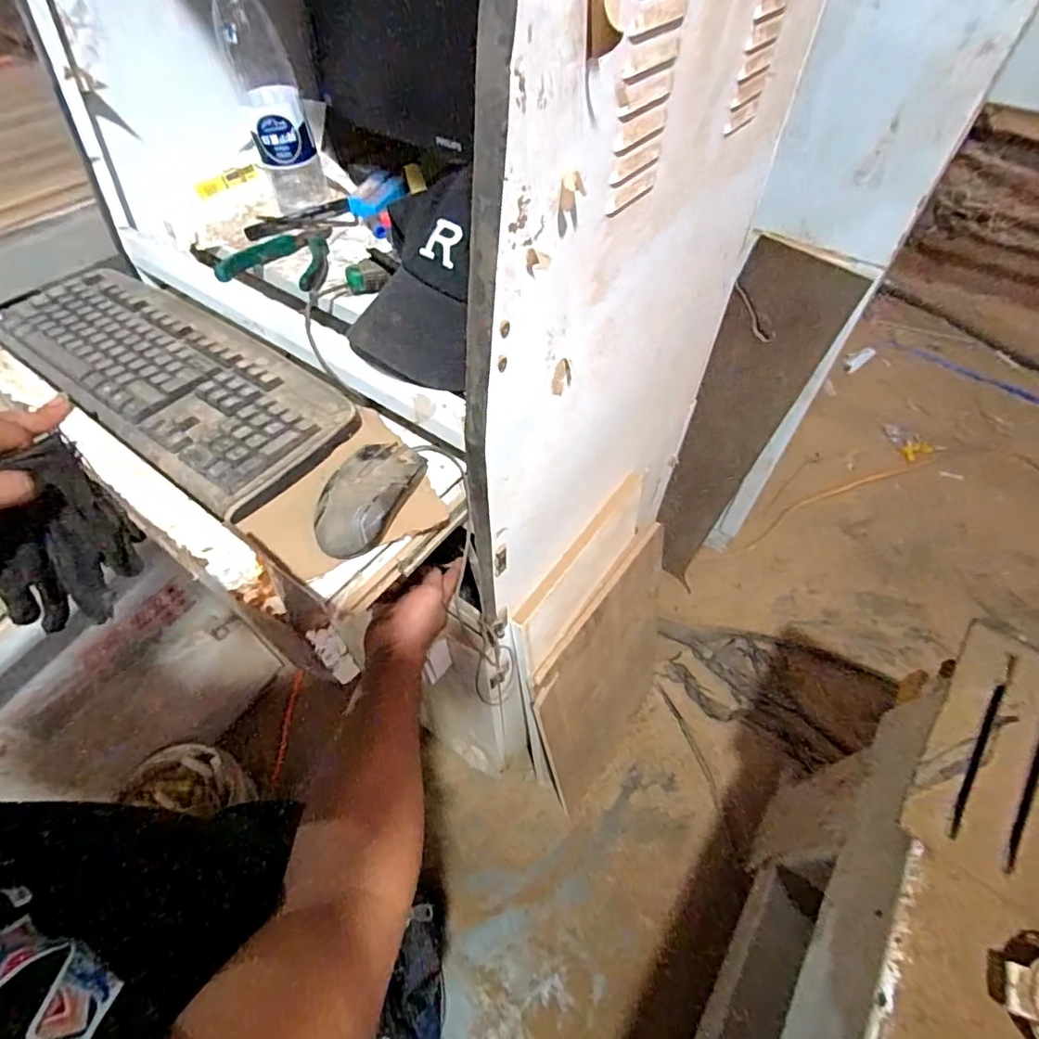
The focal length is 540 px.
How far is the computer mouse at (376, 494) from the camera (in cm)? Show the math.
Edges: (401, 443), (326, 555)
True size ~ 10.8 cm
Size in pixels = sqrt((401 - 326)**2 + (555 - 443)**2) = 135 px
Depth = focal length * true size / size in pixels = 540 * 10.8 / 135 = 43.2 cm
